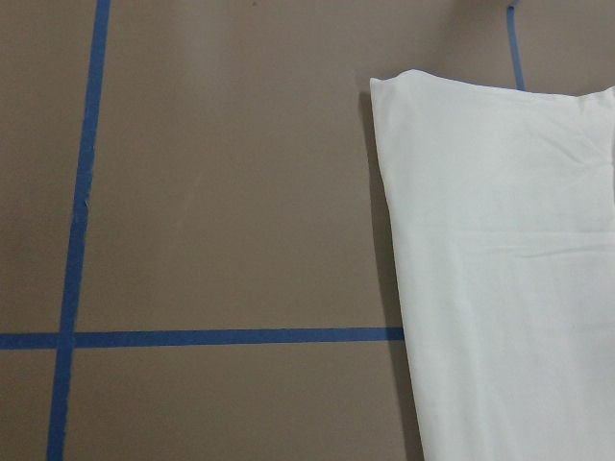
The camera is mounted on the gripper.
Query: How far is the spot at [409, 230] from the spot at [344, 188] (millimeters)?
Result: It comes to 65 mm.
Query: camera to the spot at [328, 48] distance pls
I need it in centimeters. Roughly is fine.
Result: 40 cm, roughly.
